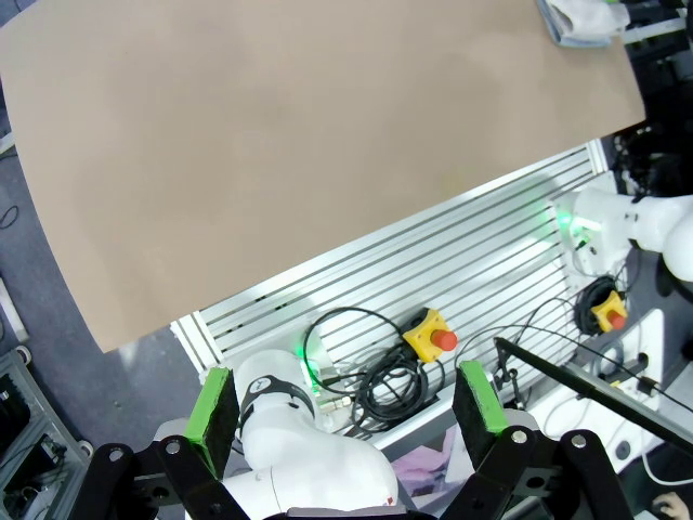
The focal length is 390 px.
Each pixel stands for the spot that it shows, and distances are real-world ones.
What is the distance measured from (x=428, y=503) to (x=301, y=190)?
0.763 m

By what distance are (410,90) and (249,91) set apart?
0.795ft

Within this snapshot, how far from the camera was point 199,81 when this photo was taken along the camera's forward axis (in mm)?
490

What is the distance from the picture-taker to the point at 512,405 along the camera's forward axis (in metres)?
0.850

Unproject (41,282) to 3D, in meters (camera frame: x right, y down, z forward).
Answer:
(-1.200, 0.055, 1.234)

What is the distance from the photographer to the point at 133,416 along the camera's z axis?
141.1cm

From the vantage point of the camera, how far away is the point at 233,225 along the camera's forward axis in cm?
53.7

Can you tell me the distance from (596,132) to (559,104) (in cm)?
11.3

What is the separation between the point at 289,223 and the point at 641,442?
1386 millimetres

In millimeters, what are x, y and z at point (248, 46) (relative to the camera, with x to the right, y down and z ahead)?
(-138, -321, 495)

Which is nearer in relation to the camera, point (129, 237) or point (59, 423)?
point (129, 237)

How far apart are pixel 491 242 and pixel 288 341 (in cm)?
45.9

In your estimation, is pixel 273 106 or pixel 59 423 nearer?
pixel 273 106

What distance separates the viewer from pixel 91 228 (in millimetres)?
491

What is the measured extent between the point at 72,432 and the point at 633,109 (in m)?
2.278

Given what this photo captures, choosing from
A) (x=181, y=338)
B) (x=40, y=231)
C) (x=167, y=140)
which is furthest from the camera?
(x=40, y=231)

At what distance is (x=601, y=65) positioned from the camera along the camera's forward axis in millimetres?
628

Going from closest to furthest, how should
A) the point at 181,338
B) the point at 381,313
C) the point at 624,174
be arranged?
the point at 181,338
the point at 381,313
the point at 624,174

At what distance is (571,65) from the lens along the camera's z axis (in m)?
0.611

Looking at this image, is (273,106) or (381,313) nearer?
(273,106)

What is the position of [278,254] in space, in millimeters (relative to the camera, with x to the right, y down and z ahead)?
(-94, -20, 558)

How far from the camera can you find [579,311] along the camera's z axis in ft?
2.816

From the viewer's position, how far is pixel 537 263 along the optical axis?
2.702 ft
